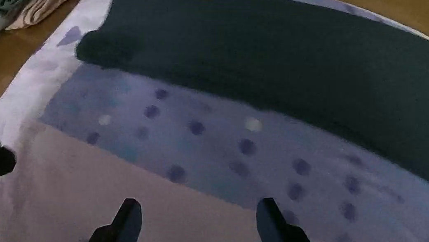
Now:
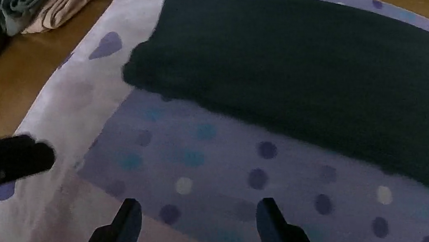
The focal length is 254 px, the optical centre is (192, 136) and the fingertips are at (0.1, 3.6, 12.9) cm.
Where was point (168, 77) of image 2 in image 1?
[110, 53]
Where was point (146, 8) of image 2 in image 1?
[101, 7]
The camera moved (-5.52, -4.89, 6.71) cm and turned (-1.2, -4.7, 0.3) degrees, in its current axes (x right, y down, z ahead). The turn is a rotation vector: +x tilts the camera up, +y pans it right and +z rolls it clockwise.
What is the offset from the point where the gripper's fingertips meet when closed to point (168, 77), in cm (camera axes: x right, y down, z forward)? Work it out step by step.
Same point in image 1: (110, 53)
Lens distortion: too large to triangulate
Depth ≈ 19.1 cm
Right of the camera = (x - centre x) × depth / focal length = (168 - 192) × 19.1 / 254 = -1.8 cm
Down from the camera = (y - centre y) × depth / focal length = (77 - 136) × 19.1 / 254 = -4.4 cm
From the fingertips = (right, down, depth) - fingertips = (-1.8, -4.4, 19.1) - (0.1, 3.6, 12.9) = (-1.9, -8.0, 6.2) cm
If I closed now, would that point be between the fingertips? no
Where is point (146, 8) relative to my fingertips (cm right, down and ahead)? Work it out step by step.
Same point in image 1: (101, 7)
Lens distortion: too large to triangulate
Depth ≈ 26.4 cm
Right of the camera ≈ -5.4 cm
Down from the camera ≈ -14.8 cm
From the fingertips = (right, down, depth) - fingertips = (-5.4, -14.8, 26.4) - (0.1, 3.6, 12.9) = (-5.5, -18.4, 13.5) cm
If I closed now, would that point be between the fingertips? no
